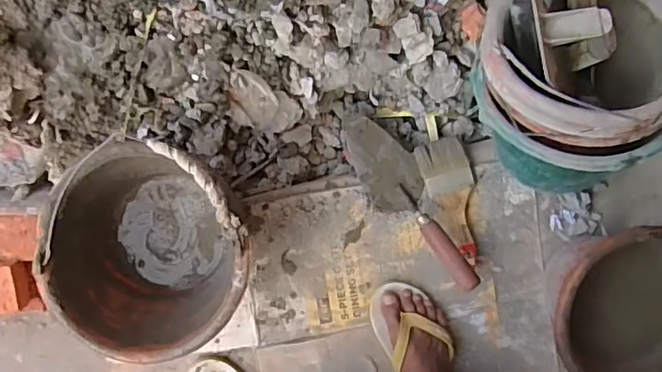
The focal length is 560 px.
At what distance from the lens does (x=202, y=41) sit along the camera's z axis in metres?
0.71

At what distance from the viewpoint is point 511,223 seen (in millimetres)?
878

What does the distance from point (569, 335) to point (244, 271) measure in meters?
0.42

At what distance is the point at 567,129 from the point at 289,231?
41.3 cm

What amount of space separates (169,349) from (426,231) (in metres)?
0.38

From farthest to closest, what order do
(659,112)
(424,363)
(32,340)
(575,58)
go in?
(32,340) → (424,363) → (575,58) → (659,112)

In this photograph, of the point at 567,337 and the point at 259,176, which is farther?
the point at 259,176

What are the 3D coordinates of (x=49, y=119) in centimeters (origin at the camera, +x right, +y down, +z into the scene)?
(-36.9, -8.7, 74.4)

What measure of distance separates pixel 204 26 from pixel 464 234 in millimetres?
479

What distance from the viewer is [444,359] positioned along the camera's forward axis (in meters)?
0.85

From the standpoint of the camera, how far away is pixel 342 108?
860 millimetres

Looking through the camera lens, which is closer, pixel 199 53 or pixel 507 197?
pixel 199 53

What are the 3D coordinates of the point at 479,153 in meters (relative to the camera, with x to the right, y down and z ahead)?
(0.231, -0.051, 0.871)

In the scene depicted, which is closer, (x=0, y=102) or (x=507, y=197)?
(x=0, y=102)

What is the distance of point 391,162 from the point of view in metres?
0.84

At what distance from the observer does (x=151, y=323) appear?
0.72 meters

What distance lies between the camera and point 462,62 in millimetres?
809

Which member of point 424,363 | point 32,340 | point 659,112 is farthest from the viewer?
point 32,340

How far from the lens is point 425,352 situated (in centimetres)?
82.5

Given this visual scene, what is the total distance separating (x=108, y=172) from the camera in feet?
2.28

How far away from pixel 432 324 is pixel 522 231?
0.20m

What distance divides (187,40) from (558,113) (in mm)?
454

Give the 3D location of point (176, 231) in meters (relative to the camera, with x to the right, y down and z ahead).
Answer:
(-0.223, 0.066, 0.818)
